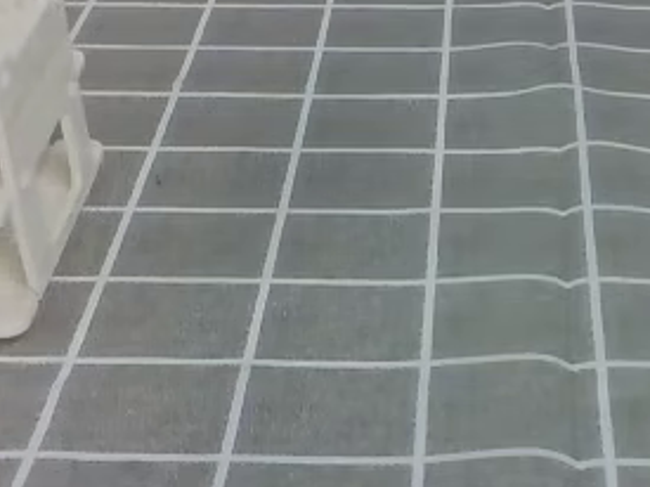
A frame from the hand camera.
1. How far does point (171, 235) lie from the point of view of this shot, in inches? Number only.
17.3
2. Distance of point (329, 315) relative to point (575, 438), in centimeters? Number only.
8.4
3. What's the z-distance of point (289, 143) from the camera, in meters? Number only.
0.484
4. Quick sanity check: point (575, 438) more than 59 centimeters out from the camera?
no
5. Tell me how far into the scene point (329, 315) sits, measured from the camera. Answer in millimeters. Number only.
399
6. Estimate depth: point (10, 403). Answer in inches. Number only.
14.7
